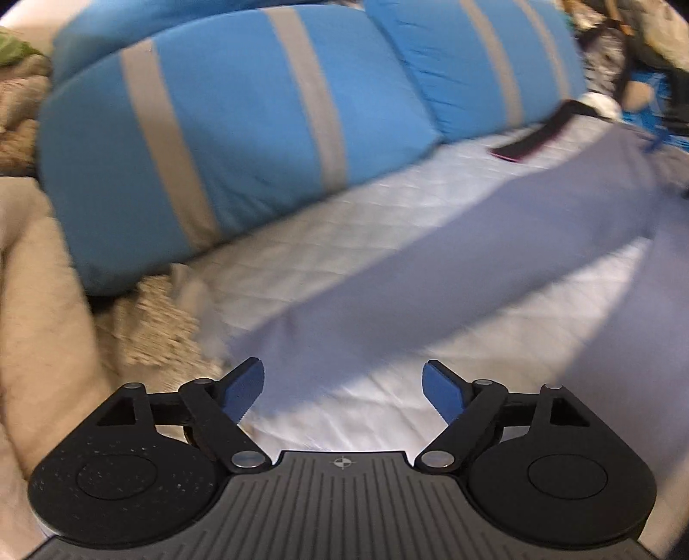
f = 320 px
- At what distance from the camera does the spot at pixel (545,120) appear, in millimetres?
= 496
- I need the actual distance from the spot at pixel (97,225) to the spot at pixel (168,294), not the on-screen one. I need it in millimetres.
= 126
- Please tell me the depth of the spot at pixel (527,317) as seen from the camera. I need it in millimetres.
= 236
